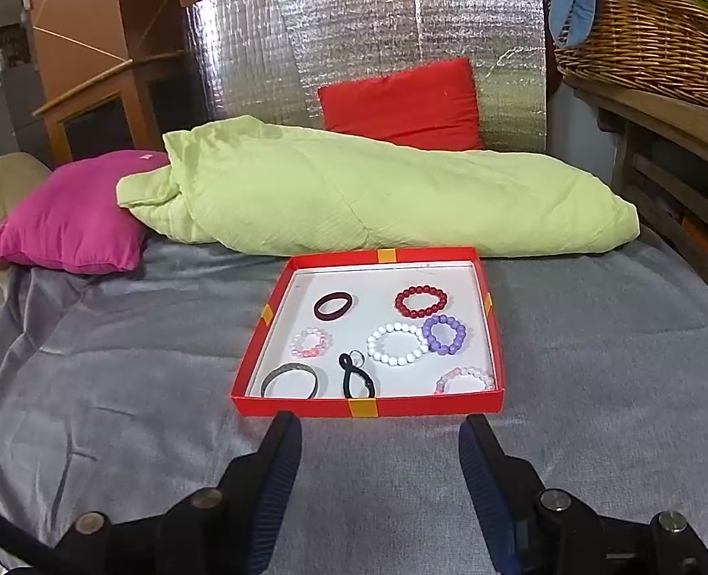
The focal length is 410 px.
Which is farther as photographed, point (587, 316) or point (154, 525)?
point (587, 316)

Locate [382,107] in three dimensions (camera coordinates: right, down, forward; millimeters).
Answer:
(68, -471, 996)

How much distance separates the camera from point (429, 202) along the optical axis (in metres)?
0.56

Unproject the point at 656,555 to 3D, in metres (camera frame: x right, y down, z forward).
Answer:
(0.058, 0.051, 0.050)

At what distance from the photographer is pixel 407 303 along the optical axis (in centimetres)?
50.8

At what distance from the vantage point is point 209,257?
0.71m

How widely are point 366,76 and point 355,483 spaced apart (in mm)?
1032

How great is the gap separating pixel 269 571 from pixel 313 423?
15.2 centimetres

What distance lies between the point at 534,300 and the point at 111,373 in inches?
22.90

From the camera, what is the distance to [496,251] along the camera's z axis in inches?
21.81

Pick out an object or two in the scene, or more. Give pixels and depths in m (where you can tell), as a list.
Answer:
- magenta cushion (69, 225): 0.663 m
- dark maroon band (333, 306)
- red cushion (403, 105): 0.979 m
- grey bangle (289, 381)
- black twisted hair tie (356, 378)
- white beaded bracelet (398, 343)

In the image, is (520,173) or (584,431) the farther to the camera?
(520,173)

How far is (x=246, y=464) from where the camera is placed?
9.1 cm

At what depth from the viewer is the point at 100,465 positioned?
36.3 centimetres

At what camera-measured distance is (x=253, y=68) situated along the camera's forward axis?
1.04 meters

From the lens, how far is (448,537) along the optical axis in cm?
26.5

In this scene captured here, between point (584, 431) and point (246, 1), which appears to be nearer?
point (584, 431)

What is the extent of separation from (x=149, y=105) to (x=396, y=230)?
0.86 m
